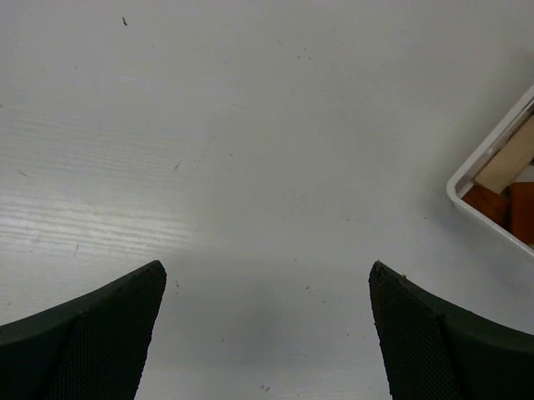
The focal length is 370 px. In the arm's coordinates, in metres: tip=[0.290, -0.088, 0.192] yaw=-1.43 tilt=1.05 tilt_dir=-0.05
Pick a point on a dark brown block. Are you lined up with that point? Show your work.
Dark brown block: pixel (488, 203)
Where the gripper would land if lowered vertically: (207, 270)
Gap right in the image ≈ 0.276 m
Gap up in the image ≈ 0.071 m
Image right, in the arm's axes = (cos(yaw), sin(yaw)) = (cos(-1.43), sin(-1.43)) = (0.140, -0.990)
Image up, in the arm's axes = (-sin(yaw), cos(yaw)) = (0.990, 0.140)
Move = gap right * image right + gap up * image up = 0.276 * (0.140, -0.990) + 0.071 * (0.990, 0.140) = (0.109, -0.263) m
Target = tip + move = (0.290, -0.088) + (0.109, -0.263) = (0.399, -0.351) m
Distance to move = sqrt(0.109^2 + (-0.263)^2) = 0.285 m
Lined up (within 0.02 m)? 0.285 >= 0.02, so no
